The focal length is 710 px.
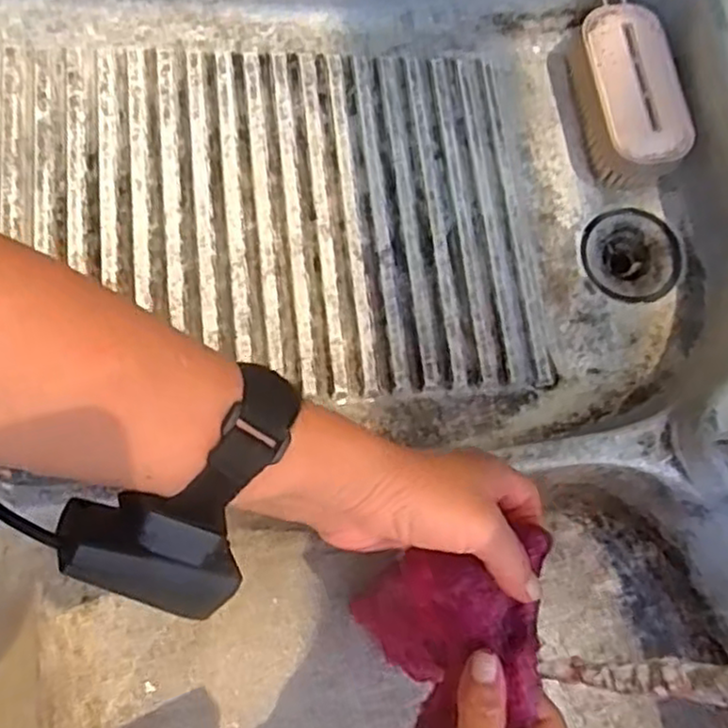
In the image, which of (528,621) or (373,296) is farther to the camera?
(373,296)

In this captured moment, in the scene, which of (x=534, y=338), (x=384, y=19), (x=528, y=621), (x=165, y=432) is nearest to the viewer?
(x=165, y=432)

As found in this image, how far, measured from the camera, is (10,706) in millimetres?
417

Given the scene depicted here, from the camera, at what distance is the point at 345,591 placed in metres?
0.53

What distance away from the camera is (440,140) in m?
0.49

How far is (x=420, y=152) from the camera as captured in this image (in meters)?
0.49

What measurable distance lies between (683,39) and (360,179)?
24.5cm

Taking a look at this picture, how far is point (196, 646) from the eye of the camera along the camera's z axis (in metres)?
0.51

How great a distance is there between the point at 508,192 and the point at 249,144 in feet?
0.58

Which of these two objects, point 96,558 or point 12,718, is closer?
point 96,558

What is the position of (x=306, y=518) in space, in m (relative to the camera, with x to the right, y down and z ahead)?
(-0.025, 0.067, 0.305)

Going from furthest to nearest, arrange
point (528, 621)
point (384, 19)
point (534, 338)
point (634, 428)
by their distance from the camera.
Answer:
point (384, 19) → point (534, 338) → point (634, 428) → point (528, 621)

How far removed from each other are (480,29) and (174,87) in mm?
230

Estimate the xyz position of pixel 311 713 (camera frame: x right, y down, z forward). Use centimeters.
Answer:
(-3.9, 25.8, 51.9)

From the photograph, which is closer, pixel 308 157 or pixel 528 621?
pixel 528 621

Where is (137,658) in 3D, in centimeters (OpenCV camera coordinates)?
(-16.3, 21.1, 50.1)

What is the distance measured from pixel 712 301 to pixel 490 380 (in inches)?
6.40

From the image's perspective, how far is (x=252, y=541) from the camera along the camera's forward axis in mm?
515

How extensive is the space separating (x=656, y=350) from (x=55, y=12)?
455mm

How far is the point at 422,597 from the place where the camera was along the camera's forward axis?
0.36 meters

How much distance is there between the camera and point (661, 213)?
0.51m

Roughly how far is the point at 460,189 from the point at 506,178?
0.04 meters

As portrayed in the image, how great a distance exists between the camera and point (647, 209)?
507mm
